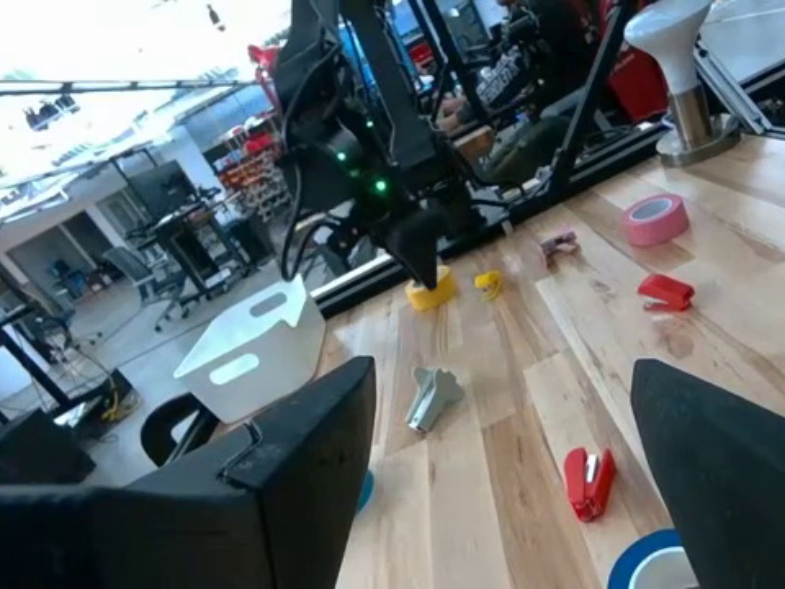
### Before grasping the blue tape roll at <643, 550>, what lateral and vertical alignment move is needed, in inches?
Right by 2.6 inches, then down by 4.9 inches.

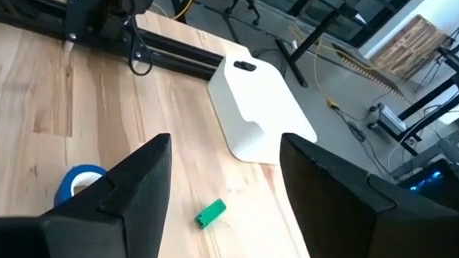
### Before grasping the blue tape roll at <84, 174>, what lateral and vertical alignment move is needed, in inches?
Left by 5.2 inches, then down by 5.8 inches.

